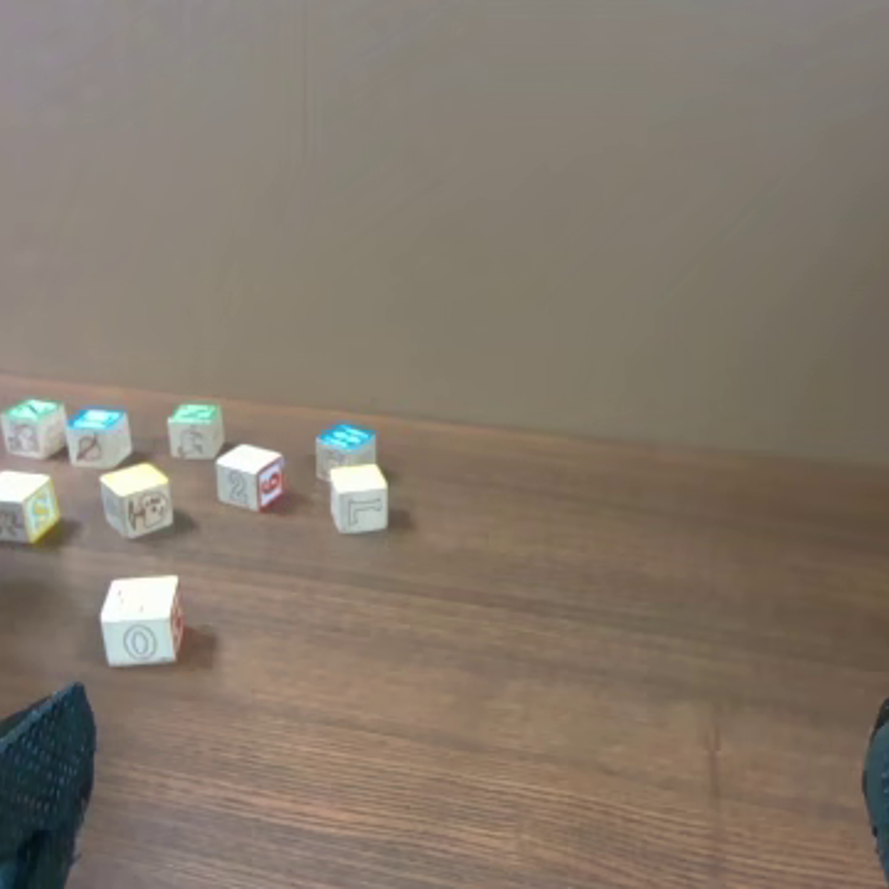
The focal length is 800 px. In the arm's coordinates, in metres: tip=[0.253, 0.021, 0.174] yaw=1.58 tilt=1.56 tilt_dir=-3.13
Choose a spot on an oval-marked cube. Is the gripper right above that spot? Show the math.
Oval-marked cube: pixel (13, 507)
Where the gripper would land: below the image
Error right in the image ≈ -0.255 m
Error up in the image ≈ 0.315 m
Image right, in the arm's axes = (cos(yaw), sin(yaw)) = (cos(1.58), sin(1.58)) = (-0.009, 1.000)
Image up, in the arm's axes = (-sin(yaw), cos(yaw)) = (-1.000, -0.009)
Move = error right * image right + error up * image up = -0.255 * (-0.009, 1.000) + 0.315 * (-1.000, -0.009) = (-0.313, -0.258) m
Target = tip + move = (0.253, 0.021) + (-0.313, -0.258) = (-0.060, -0.237) m
Length of the move = sqrt((-0.313)^2 + (-0.258)^2) = 0.406 m
Lined up (within 0.02 m)? 0.406 >= 0.02, so no
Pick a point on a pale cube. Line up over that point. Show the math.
Pale cube: pixel (139, 616)
Where the gripper would land: below the image
Error right in the image ≈ -0.145 m
Error up in the image ≈ 0.220 m
Image right, in the arm's axes = (cos(yaw), sin(yaw)) = (cos(1.58), sin(1.58)) = (-0.009, 1.000)
Image up, in the arm's axes = (-sin(yaw), cos(yaw)) = (-1.000, -0.009)
Move = error right * image right + error up * image up = -0.145 * (-0.009, 1.000) + 0.220 * (-1.000, -0.009) = (-0.219, -0.147) m
Target = tip + move = (0.253, 0.021) + (-0.219, -0.147) = (0.034, -0.126) m
Length of the move = sqrt((-0.219)^2 + (-0.147)^2) = 0.264 m
Lined up before moving (within 0.02 m)? 0.264 >= 0.02, so no
